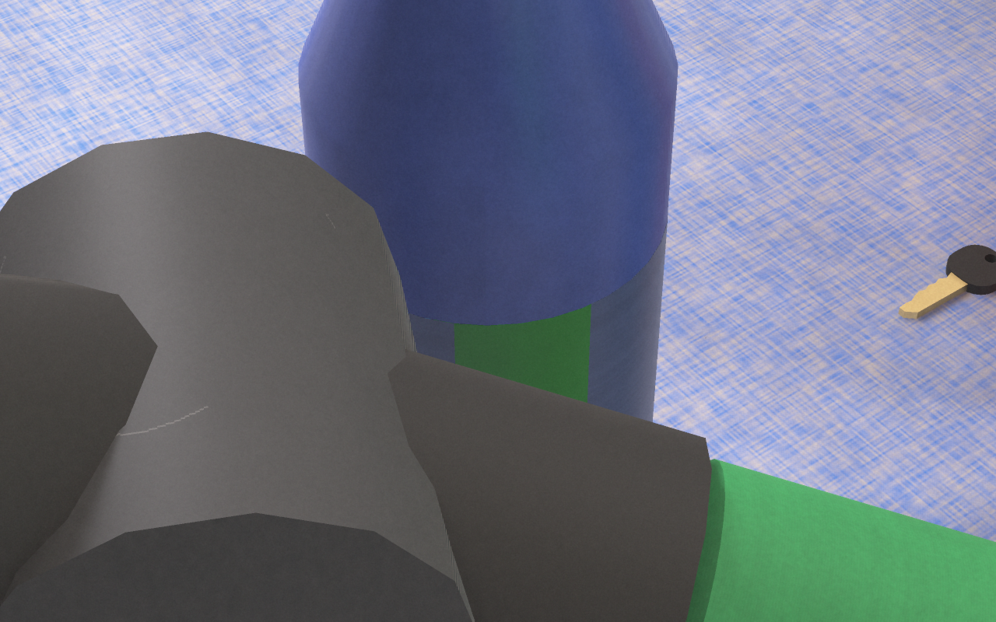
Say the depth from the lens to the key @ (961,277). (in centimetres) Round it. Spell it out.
Sixty-one centimetres.

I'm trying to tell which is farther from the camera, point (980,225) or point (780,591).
Point (980,225).

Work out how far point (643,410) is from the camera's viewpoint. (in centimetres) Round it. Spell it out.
Forty-three centimetres.

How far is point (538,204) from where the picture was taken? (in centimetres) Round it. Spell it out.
Thirty-six centimetres.

